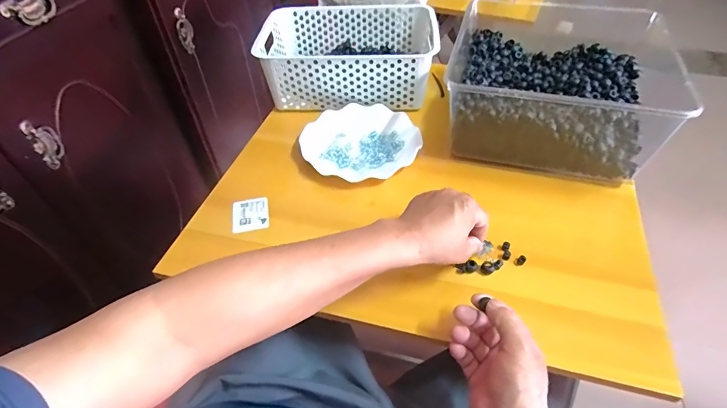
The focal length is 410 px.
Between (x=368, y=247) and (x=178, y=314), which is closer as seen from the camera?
(x=178, y=314)

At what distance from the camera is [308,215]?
584 millimetres

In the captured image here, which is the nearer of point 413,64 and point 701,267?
point 413,64

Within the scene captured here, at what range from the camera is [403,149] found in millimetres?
641

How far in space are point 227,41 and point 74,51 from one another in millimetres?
361

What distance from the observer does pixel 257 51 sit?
68.1cm

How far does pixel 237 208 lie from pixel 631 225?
544 millimetres

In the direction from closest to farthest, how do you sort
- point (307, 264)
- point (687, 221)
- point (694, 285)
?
point (307, 264) < point (694, 285) < point (687, 221)

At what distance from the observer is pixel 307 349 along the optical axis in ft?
1.727

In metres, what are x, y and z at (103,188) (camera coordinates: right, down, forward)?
(-0.520, -0.031, 0.818)

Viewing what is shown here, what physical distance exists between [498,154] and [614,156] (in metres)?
0.151

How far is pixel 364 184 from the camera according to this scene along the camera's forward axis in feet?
1.990

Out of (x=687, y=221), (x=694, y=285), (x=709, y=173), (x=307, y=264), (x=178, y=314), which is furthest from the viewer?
(x=709, y=173)

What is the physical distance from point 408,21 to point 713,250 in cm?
105.4

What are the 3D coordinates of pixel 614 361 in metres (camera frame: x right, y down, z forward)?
(0.263, 0.165, 0.429)

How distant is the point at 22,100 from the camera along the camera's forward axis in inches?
24.08

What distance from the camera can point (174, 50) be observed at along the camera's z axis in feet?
2.847

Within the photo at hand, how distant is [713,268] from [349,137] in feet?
3.492

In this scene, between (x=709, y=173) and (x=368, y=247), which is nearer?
(x=368, y=247)

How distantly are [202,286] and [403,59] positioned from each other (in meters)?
0.483

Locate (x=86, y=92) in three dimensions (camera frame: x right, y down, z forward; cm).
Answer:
(-48.5, -19.5, 71.4)

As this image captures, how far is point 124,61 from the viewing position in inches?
32.67

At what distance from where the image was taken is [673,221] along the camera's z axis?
1222 millimetres
